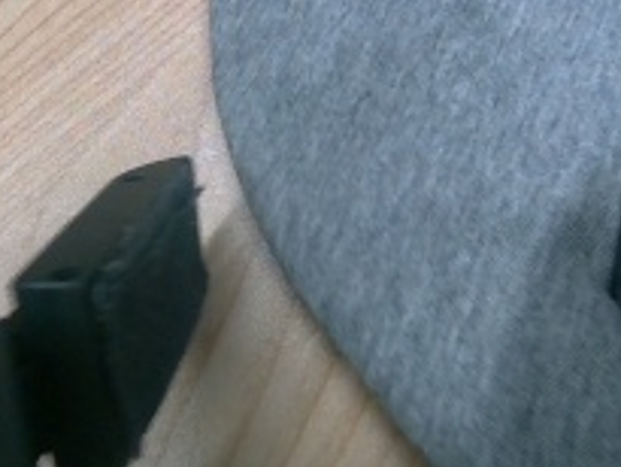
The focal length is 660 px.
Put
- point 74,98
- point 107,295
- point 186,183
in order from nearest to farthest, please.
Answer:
point 107,295 → point 186,183 → point 74,98

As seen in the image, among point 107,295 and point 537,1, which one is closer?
point 107,295

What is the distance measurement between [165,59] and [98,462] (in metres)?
0.074

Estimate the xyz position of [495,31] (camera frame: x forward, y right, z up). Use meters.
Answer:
(0.106, 0.031, 0.034)

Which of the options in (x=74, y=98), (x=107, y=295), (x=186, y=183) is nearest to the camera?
(x=107, y=295)

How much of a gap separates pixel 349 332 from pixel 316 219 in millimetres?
19

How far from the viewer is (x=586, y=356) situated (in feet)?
0.308

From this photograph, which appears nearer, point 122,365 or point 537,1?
point 122,365

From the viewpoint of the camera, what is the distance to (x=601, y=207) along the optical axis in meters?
0.098

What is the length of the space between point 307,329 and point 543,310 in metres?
0.037

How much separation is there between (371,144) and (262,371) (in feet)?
0.135

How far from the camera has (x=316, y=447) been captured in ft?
0.332

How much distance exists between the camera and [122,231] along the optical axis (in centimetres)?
7.7

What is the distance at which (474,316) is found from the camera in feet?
0.338

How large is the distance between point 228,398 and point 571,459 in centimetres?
5.3

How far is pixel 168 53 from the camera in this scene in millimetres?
121

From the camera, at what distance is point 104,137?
0.117 metres

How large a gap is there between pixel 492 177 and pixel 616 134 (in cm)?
2.1

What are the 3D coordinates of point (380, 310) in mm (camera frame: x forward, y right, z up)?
(105, 11, -12)

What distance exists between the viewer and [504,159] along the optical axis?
101mm

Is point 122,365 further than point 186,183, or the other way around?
point 186,183

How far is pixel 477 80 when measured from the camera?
10.4 cm

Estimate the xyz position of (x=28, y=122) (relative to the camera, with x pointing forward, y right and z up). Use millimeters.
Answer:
(118, -49, 19)
